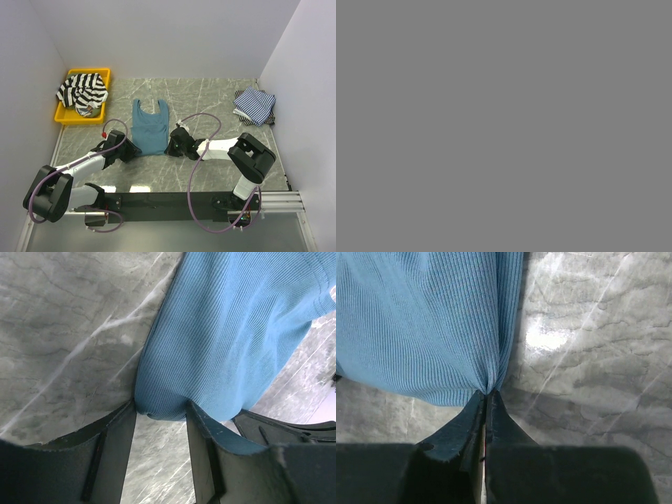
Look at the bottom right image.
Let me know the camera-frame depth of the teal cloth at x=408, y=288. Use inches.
5.4 in
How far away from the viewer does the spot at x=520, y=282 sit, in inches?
4.8 in
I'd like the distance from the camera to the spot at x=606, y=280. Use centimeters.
10.6 cm
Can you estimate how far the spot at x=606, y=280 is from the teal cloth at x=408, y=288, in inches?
3.7 in
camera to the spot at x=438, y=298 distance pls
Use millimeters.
127 mm
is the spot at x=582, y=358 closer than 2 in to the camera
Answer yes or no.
no
